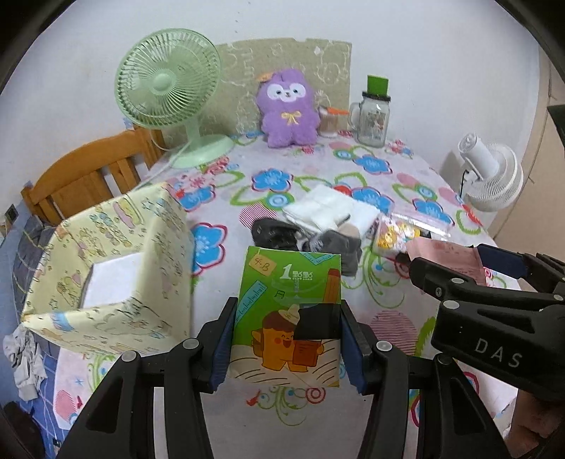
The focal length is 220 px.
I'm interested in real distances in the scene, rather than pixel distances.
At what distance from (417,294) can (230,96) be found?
0.610 metres

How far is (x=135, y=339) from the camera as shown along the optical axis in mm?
135

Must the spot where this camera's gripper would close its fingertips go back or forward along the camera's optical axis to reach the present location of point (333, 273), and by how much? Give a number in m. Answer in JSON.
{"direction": "back", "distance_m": 0.021}

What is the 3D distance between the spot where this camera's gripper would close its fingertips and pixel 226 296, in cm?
11.1

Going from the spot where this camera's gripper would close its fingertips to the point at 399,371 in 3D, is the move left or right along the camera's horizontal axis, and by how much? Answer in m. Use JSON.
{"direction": "right", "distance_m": 0.040}

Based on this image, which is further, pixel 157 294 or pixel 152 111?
pixel 152 111

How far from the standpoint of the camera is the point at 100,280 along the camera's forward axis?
0.225m

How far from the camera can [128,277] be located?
0.229 meters

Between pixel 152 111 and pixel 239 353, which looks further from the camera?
pixel 152 111

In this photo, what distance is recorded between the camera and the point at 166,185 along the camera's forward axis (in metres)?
0.199

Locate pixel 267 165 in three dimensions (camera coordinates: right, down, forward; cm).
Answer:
(-3.5, -16.3, 41.0)

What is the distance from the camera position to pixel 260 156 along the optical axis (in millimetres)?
437

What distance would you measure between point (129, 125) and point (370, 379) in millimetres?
770

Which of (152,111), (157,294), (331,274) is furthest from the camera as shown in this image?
(152,111)

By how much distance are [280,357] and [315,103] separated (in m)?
0.621

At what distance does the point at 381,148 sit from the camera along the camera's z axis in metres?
0.469

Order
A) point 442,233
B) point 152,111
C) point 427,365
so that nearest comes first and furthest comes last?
point 427,365, point 442,233, point 152,111

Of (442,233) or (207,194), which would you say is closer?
(442,233)

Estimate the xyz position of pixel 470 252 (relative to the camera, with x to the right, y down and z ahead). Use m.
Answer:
(0.149, 0.005, 0.128)

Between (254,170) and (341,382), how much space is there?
0.375 meters

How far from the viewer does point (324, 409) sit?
0.465 ft

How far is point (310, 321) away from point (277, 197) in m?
0.262

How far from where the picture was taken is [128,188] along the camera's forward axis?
59.7cm

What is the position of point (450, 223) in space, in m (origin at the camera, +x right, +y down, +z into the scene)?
(0.275, -0.039, 0.284)

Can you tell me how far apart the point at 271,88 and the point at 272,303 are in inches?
20.02

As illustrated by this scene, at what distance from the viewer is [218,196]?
34.5 cm

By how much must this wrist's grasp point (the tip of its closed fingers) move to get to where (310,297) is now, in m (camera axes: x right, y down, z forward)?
(0.012, -0.010, -0.029)
